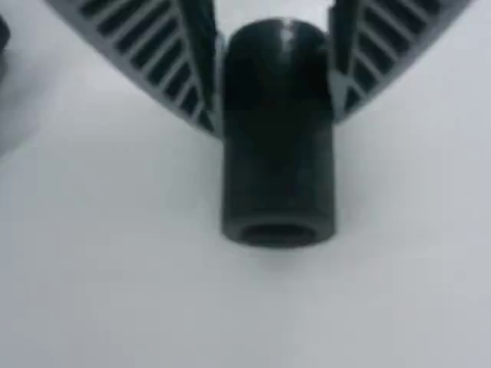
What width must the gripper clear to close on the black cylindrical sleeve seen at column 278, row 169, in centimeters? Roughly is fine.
about 3 cm
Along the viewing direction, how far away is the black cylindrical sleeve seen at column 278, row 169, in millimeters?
about 80 mm
